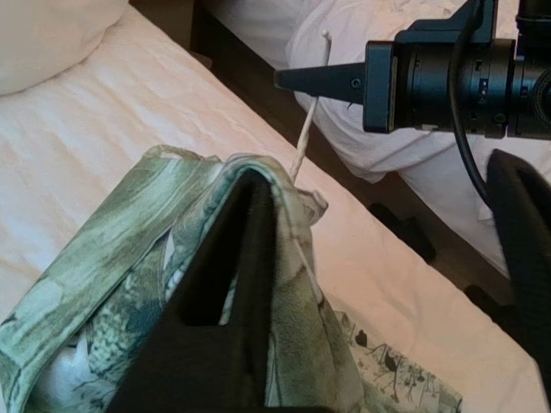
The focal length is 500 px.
[request] Tell me if the spot at (x=411, y=354) is farther away than the spot at (x=95, y=119).
[reply] no
[request] Who's closer to the camera, the spot at (x=431, y=178) or the spot at (x=290, y=57)?
[reply] the spot at (x=431, y=178)
[request] Can you estimate how far the spot at (x=411, y=354) is from the spot at (x=95, y=119)?
[reply] 23.6 inches
[request] The spot at (x=82, y=191) is how far from the camera?
[reply] 27.8 inches
[request] Give me the depth of the spot at (x=27, y=31).
[reply] 31.3 inches
[request] Determine whether the spot at (x=24, y=237) is positioned at a distance of less than 10 inches from the camera.
[reply] no
